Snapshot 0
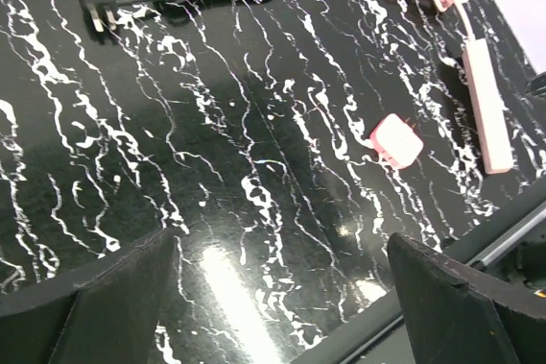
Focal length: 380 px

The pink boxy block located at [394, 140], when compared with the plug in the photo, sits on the right.
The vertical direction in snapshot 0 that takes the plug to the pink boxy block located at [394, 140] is down.
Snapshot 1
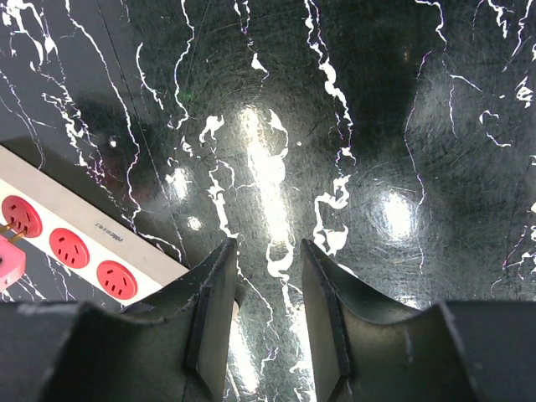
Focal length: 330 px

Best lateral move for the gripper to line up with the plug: left.
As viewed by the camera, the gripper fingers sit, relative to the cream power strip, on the right.
